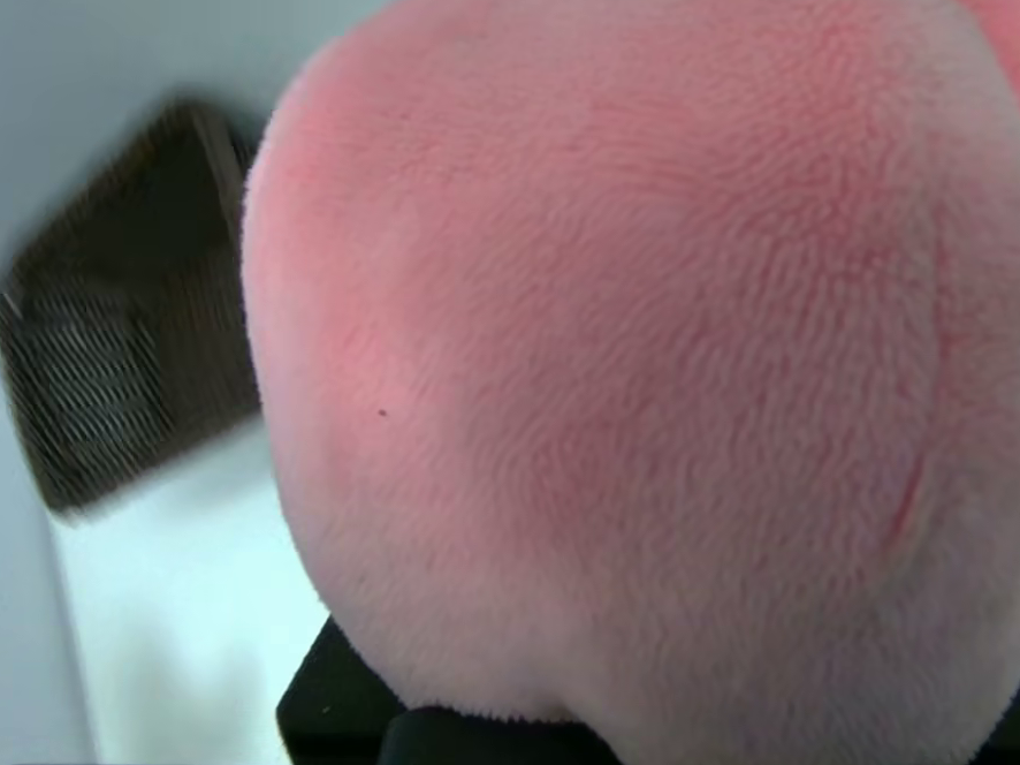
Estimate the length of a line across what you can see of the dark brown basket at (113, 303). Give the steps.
True span ≈ 20.9 cm
Edge pixels: (118, 156), (127, 482)
Span in pixels = √((127 - 118)² + (482 - 156)²) = 326 px
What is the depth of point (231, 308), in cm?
57.1
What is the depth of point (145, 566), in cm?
65.4
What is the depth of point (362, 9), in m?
0.412
